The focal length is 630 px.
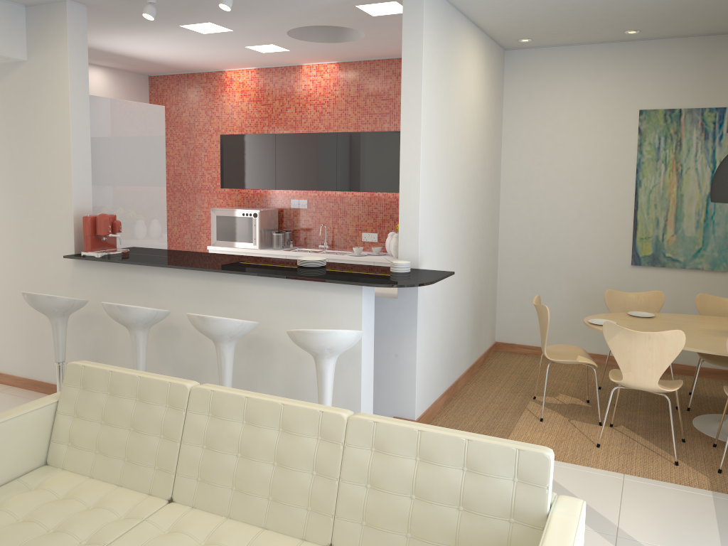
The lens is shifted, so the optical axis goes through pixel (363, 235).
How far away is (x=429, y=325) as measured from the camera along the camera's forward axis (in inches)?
188

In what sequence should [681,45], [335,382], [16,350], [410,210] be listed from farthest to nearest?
[681,45], [16,350], [410,210], [335,382]

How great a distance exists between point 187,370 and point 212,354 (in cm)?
28

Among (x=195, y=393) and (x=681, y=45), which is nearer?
(x=195, y=393)

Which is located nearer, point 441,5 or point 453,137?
point 441,5

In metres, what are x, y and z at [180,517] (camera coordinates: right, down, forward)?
(-0.76, 1.17, 2.61)

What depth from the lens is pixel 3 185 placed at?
5341 millimetres

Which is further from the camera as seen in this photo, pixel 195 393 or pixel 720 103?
pixel 720 103

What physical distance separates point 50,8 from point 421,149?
3.14 m

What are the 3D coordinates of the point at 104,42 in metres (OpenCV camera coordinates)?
(-2.65, -1.98, 6.44)

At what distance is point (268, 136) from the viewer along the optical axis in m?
7.43

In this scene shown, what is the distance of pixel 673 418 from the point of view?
496 cm

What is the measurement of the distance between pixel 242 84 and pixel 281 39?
1.88 metres

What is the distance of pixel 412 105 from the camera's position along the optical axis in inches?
173

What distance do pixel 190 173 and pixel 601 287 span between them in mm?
5330

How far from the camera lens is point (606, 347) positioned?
635cm

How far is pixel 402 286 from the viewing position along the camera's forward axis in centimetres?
382

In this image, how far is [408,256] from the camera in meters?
4.51

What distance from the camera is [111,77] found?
8000 mm

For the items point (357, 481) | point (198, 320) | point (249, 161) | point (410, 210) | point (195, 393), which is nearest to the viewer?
point (357, 481)

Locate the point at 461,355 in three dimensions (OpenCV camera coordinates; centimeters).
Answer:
(86, 106, 561)

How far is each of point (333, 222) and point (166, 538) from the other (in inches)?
208

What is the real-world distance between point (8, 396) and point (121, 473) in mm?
3026
